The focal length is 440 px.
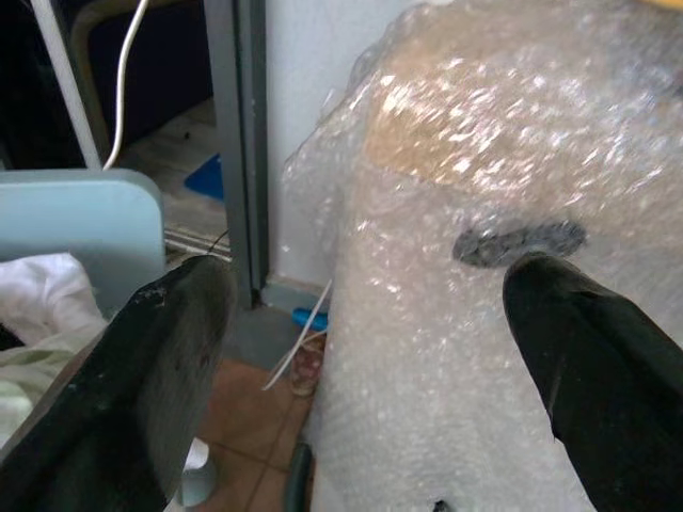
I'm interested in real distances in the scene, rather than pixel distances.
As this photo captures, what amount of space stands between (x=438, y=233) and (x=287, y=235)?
32.16 inches

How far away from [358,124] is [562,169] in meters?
0.093

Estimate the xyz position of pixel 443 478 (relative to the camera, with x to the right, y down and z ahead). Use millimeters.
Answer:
(64, 148, 287)

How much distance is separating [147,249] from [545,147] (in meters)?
0.388

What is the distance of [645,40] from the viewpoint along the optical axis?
15.3 centimetres

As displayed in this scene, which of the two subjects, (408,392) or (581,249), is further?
(408,392)

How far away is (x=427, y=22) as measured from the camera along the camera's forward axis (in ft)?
0.610

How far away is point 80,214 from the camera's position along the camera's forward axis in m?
0.401

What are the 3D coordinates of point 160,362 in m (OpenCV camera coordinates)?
(-0.027, 0.016, 0.064)

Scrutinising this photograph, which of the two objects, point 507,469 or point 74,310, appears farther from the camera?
point 74,310

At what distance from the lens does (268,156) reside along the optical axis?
0.899m

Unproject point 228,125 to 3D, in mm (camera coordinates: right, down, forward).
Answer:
(-222, -244, 826)

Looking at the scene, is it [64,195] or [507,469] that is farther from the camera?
[64,195]

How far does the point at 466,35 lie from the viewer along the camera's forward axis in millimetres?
173

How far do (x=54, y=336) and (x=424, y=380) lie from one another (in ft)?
0.846

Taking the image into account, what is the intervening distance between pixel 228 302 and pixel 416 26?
15.3 centimetres

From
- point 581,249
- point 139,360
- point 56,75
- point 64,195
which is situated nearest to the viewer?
point 139,360

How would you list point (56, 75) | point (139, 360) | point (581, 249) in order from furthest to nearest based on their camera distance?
point (56, 75)
point (581, 249)
point (139, 360)

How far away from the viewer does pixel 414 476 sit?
0.301 m

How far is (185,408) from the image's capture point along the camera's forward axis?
7.4 cm

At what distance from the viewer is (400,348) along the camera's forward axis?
0.253 m

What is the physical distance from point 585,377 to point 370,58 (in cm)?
18.0

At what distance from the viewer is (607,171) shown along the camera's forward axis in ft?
0.543
